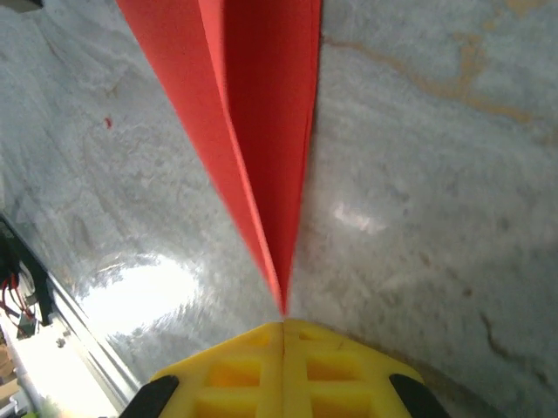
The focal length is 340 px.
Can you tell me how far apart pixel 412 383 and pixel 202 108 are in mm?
85

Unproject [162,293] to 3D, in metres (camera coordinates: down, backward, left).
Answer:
(0.039, -0.155, 0.054)

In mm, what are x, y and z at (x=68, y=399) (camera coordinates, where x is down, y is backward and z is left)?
(225, -398, 250)

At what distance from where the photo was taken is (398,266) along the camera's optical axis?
73mm

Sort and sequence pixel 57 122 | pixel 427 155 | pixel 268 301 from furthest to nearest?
pixel 57 122
pixel 268 301
pixel 427 155

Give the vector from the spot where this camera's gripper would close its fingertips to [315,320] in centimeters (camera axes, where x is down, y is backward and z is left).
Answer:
(-0.5, -0.1, -0.9)

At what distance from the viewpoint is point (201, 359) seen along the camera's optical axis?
70mm

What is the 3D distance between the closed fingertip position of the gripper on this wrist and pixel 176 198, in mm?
64

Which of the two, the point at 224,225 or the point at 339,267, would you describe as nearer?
the point at 339,267

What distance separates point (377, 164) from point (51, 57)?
0.181 meters

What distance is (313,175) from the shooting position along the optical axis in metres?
0.082

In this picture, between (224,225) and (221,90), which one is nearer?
(221,90)

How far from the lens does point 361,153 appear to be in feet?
0.237

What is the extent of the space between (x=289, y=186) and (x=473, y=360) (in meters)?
0.053

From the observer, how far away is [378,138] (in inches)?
2.71

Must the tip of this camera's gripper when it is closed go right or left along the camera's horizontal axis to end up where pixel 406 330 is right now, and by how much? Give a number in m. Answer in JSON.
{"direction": "right", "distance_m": 0.027}

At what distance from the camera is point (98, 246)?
195 mm

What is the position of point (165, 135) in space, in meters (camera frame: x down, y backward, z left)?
(-0.026, -0.120, 0.041)

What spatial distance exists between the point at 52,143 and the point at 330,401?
0.218 m

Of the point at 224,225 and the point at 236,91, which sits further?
the point at 224,225

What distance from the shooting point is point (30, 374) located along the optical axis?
59.4 centimetres

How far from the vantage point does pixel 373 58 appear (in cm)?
6.5

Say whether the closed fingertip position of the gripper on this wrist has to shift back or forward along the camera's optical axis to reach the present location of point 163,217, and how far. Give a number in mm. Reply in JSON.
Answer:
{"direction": "forward", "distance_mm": 42}

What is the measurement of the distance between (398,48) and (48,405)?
0.697 meters

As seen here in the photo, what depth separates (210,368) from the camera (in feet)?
0.226

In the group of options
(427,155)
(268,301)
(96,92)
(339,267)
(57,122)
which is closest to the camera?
(427,155)

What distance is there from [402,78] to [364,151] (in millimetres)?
16
